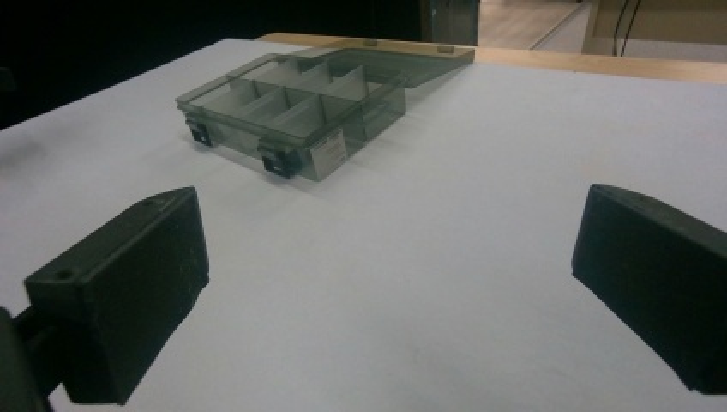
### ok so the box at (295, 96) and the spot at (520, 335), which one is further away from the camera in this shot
the box at (295, 96)

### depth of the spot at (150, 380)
18.8cm

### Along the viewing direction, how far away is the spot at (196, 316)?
21.4cm

